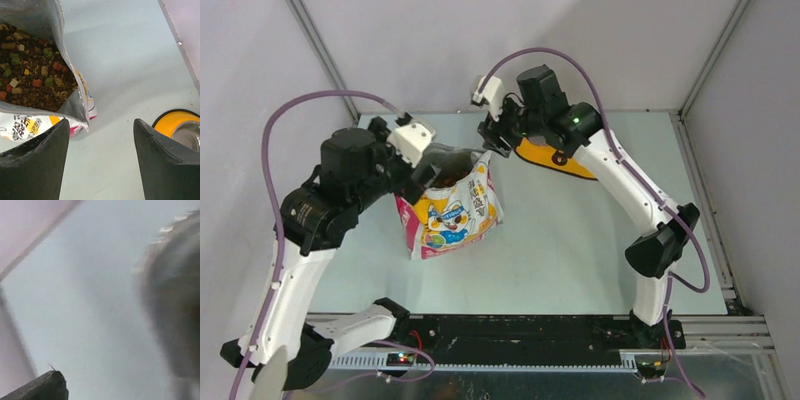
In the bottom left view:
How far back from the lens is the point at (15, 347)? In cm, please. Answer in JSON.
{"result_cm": 79.7}
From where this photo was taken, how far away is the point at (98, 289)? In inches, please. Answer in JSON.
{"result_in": 26.8}
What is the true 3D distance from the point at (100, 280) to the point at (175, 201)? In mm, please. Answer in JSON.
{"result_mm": 168}
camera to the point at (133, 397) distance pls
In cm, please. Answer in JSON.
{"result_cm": 59.4}
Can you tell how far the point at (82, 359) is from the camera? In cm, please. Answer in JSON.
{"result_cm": 66.6}
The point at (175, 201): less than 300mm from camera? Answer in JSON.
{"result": false}
